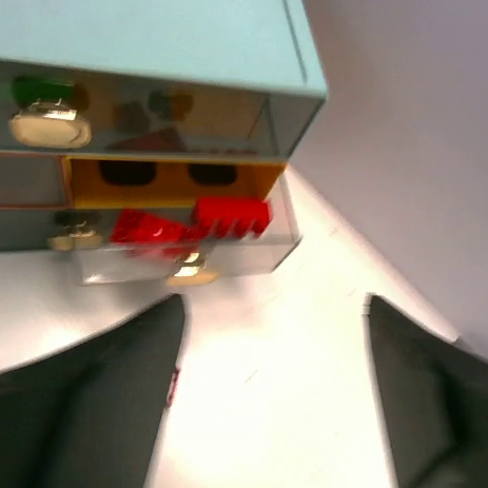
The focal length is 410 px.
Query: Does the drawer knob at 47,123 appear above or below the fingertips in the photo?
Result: Above.
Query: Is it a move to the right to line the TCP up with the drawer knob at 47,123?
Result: No.
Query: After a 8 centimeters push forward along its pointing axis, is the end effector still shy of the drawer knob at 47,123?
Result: Yes.
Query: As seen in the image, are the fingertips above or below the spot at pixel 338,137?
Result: Below.
